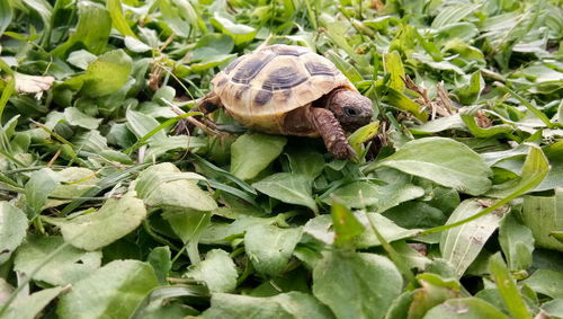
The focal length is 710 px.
Of the spot at pixel (423, 240) and the spot at pixel (298, 92), the shallower in depth is the spot at pixel (423, 240).
Measured from the camera, the broad green leaf near (441, 164) is 26.4 cm away.
The photo places the spot at pixel (6, 2) at a depth of 36.0 cm.
The segment joining the broad green leaf near (441, 164) and the spot at pixel (298, 92) has a length of 6.7 cm.
A string stretched from the spot at pixel (423, 240) to the spot at pixel (6, 2) would measure 24.6 cm.
